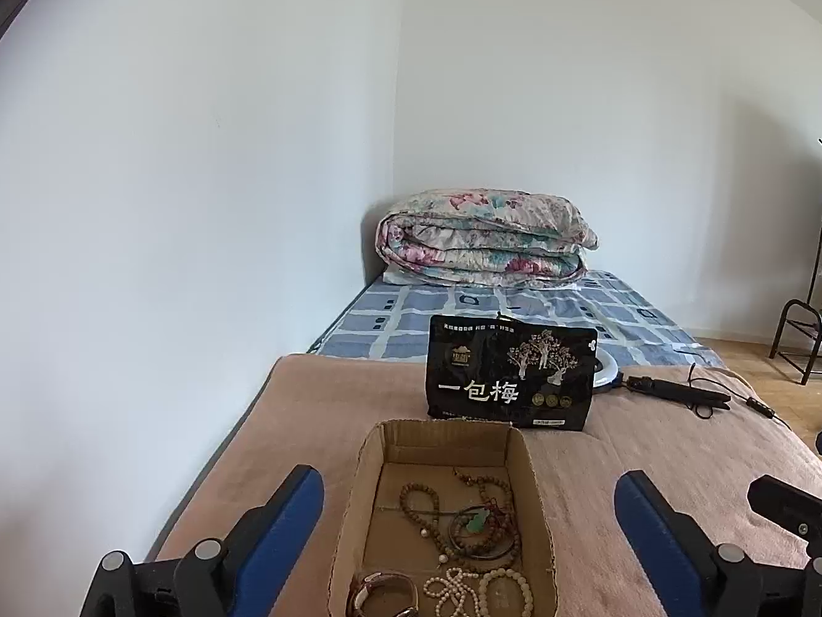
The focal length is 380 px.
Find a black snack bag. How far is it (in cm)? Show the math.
Position in the image: (506, 370)
Endpoints: (427, 362), (593, 381)
Size in pixels = sqrt((593 - 427)**2 + (381 - 362)**2) = 167 px
True size ~ 23.5 cm
Depth = focal length * true size / size in pixels = 380 * 23.5 / 167 = 53.5 cm
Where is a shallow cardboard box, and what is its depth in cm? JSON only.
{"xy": [400, 451], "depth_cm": 45.1}
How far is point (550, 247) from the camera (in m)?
1.218
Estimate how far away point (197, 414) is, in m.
0.409
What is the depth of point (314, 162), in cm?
70.1
